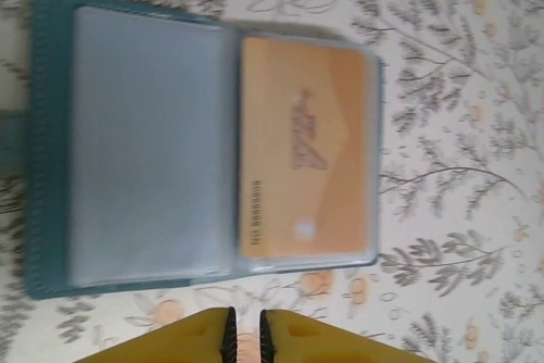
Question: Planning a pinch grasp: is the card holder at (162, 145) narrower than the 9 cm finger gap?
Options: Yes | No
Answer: No

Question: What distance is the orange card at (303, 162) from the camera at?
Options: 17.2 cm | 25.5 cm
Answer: 17.2 cm

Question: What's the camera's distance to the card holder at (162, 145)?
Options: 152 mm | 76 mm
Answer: 152 mm

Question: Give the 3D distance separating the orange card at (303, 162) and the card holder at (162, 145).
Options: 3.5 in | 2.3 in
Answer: 2.3 in

